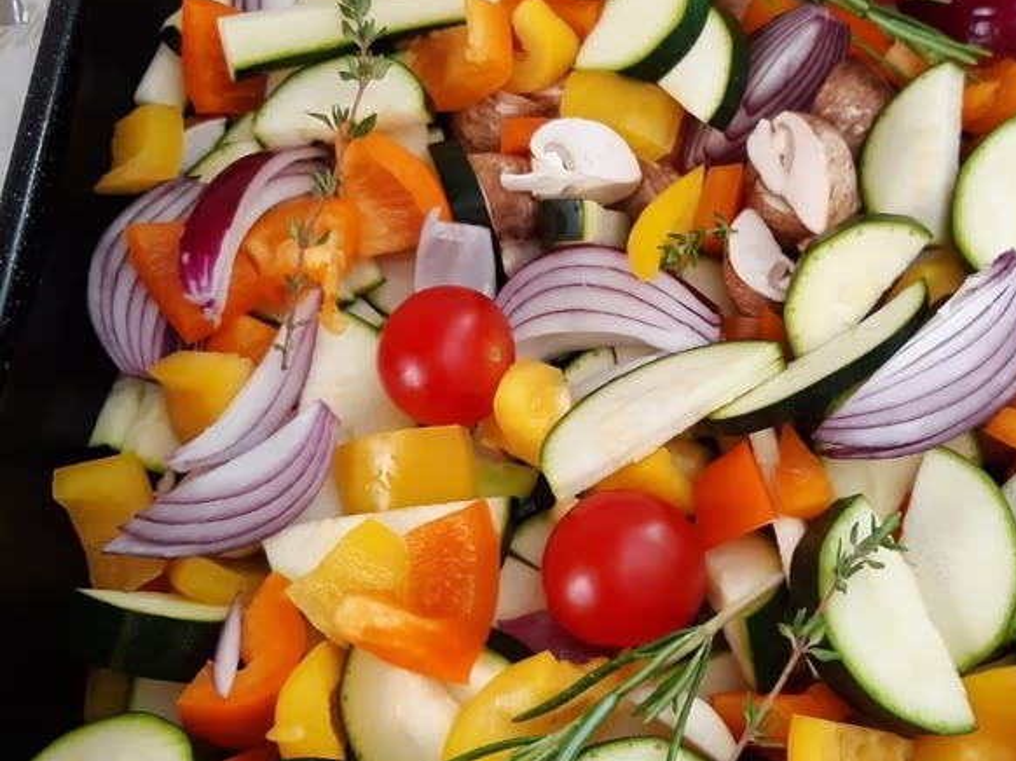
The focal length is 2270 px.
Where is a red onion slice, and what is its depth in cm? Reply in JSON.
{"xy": [238, 494], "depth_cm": 43.1}
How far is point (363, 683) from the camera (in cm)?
41.7
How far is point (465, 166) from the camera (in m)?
0.468
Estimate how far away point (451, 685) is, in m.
0.416
